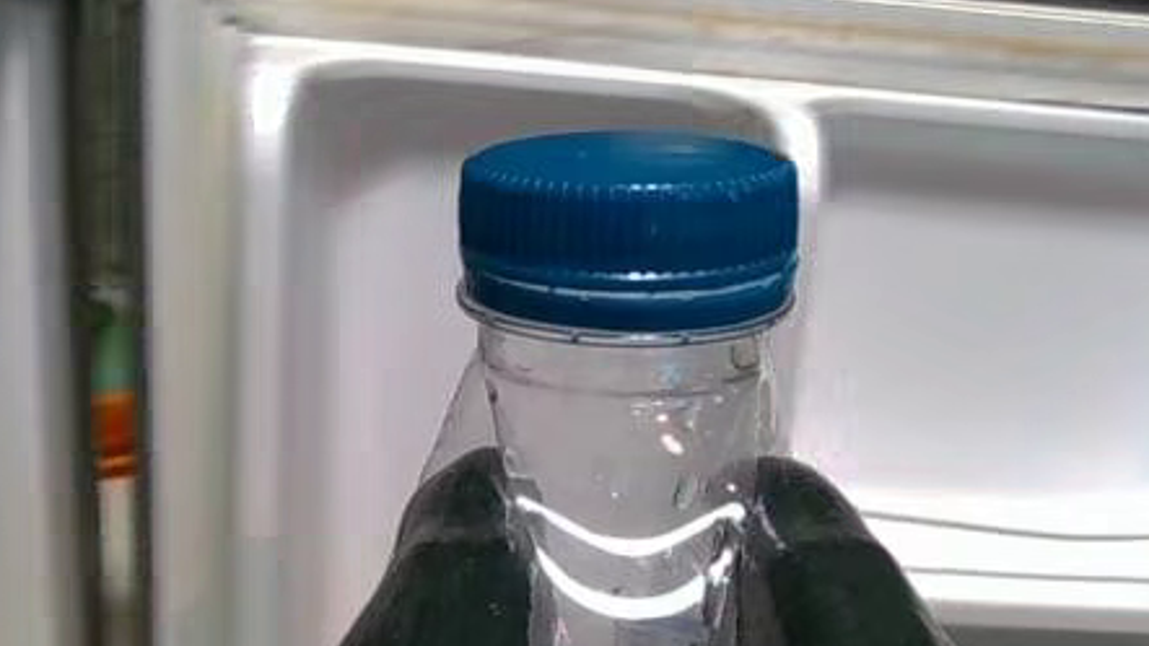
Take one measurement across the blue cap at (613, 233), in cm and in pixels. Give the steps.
Real span ≈ 2.6 cm
Edge pixels: (460, 233), (797, 233)
Apparent span = 797 − 460 = 337 px
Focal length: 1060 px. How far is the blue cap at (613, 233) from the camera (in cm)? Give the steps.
Distance from the camera = focal length × real span / apparent span = 1060 × 2.6 / 337 = 8.2 cm
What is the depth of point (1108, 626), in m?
0.32
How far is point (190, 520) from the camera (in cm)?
34.6
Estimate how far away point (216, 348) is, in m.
0.33
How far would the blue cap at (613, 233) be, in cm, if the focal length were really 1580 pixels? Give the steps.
Distance from the camera = focal length × real span / apparent span = 1580 × 2.6 / 337 = 12.2 cm
